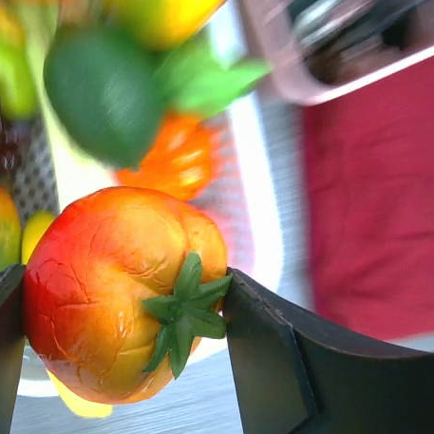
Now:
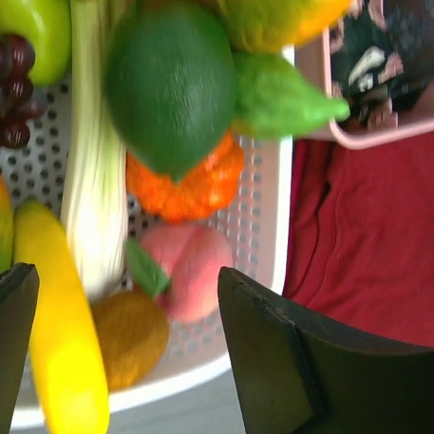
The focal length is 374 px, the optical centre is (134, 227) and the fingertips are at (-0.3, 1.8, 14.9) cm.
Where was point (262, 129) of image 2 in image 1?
[194, 107]
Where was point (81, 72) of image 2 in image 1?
[43, 101]
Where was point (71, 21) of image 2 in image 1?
[28, 66]
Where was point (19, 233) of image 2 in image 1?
[25, 234]
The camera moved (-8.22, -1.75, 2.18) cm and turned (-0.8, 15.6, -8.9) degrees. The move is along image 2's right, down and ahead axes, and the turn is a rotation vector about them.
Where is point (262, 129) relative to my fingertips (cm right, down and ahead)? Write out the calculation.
In image 1: (194, 107)
Lens distortion: small
Corrected for the turn = (194, 107) rotated by (0.8, -15.6, 8.9) degrees = (110, 106)
Parallax in x = 110 - 262 = -152 px
Pixels from centre = 110 - 134 = -24 px
Depth = (focal length * move right - pixels from centre * move ahead) / parallax = (374 * (-8.22) - (-24) * 2.18) / (-152) = (-3074.28 - (-52.32)) / (-152) = -3021.96 / (-152) = 19.9 cm
Right of the camera = (x - centre x) * depth / focal length = (262 - 134) * 19.9 / 374 = 6.8 cm
Down from the camera = (y - centre y) * depth / focal length = (129 - 227) * 19.9 / 374 = -5.2 cm
From the fingertips = (right, down, depth) - fingertips = (6.8, -5.2, 19.9) - (-0.3, 1.8, 14.9) = (7.1, -7.0, 5.0) cm
Is that point where the fingertips would close? no
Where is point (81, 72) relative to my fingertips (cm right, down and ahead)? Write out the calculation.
In image 1: (43, 101)
Lens distortion: small
Corrected for the turn = (43, 101) rotated by (0.8, -15.6, 8.9) degrees = (-51, 59)
Parallax in x = -51 - 81 = -132 px
Pixels from centre = -51 - 134 = -185 px
Depth = (focal length * move right - pixels from centre * move ahead) / parallax = (374 * (-8.22) - (-185) * 2.18) / (-132) = (-3074.28 - (-403.3)) / (-132) = -2670.98 / (-132) = 20.2 cm
Right of the camera = (x - centre x) * depth / focal length = (81 - 134) * 20.2 / 374 = -2.9 cm
Down from the camera = (y - centre y) * depth / focal length = (72 - 227) * 20.2 / 374 = -8.4 cm
From the fingertips = (right, down, depth) - fingertips = (-2.9, -8.4, 20.2) - (-0.3, 1.8, 14.9) = (-2.6, -10.2, 5.3) cm
Is that point where the fingertips would close? no
